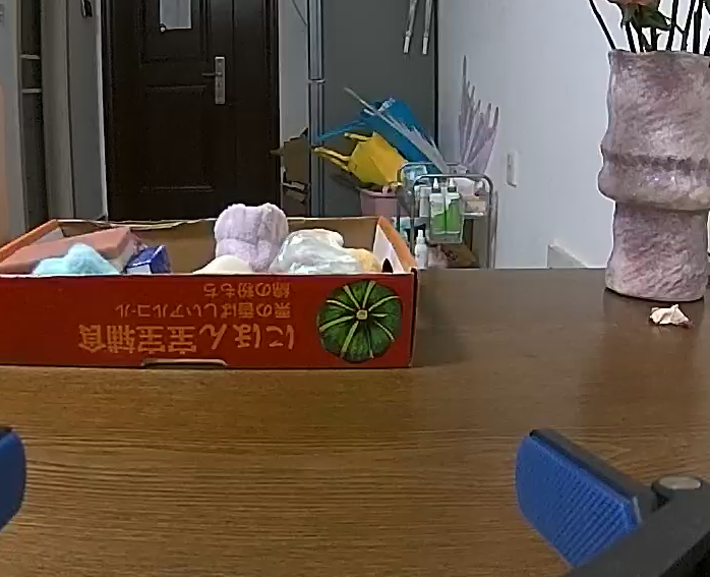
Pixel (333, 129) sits 324.8 centimeters from the camera.
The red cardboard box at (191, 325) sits 52.4 centimeters from the camera.
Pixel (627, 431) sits 44.3 centimeters from the camera.
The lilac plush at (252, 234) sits 57.0 centimeters from the camera.
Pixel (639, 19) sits 64.0 centimeters from the camera.
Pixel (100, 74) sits 480.6 centimeters from the camera.
